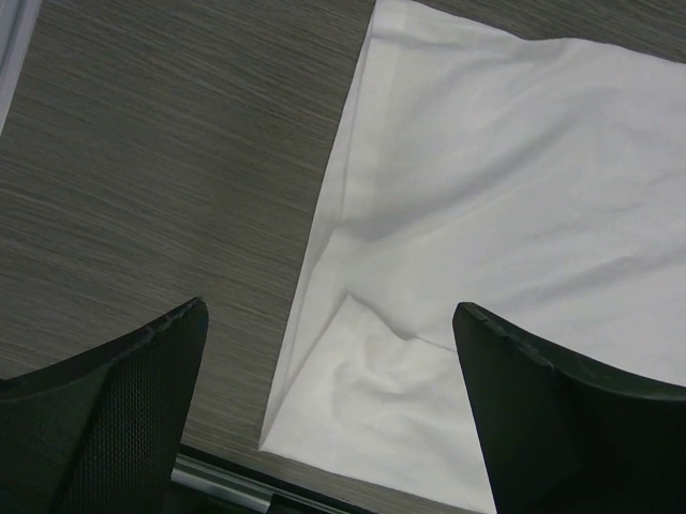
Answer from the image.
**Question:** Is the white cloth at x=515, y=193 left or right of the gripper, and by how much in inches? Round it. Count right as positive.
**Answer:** +5

